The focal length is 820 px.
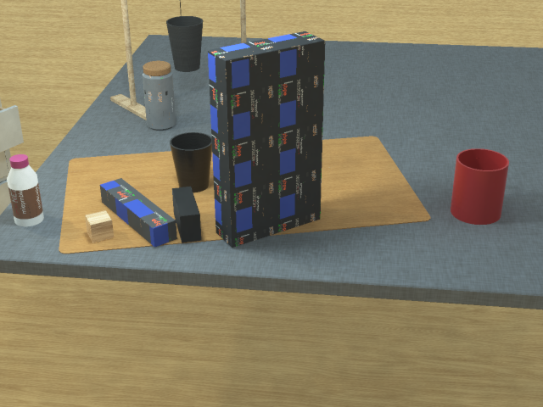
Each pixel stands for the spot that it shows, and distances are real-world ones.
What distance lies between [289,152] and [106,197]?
35.9 centimetres

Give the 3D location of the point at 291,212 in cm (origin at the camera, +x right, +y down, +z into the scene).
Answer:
(3.4, 1.5, 139.4)

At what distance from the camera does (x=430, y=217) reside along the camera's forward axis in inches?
56.78

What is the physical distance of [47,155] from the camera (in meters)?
3.336

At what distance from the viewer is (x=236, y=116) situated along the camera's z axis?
1251 mm

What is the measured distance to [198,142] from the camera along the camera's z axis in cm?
154.3

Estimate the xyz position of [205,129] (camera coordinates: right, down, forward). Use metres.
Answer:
(-0.143, -0.162, 1.783)

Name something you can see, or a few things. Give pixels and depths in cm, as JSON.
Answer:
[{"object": "jar", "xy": [159, 95], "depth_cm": 173.1}, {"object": "block", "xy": [187, 214], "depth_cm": 134.9}]

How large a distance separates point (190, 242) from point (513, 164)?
683 millimetres

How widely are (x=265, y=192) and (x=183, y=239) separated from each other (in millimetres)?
160

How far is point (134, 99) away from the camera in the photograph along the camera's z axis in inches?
73.34

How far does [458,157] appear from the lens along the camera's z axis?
142.5 centimetres

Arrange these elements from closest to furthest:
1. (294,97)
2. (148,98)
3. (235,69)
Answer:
1. (235,69)
2. (294,97)
3. (148,98)

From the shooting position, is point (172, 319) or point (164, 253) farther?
point (172, 319)

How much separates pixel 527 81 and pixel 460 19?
309.2cm

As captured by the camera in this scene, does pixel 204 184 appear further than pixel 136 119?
No

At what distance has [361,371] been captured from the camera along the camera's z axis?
2177 mm

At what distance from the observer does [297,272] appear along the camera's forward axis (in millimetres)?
1297
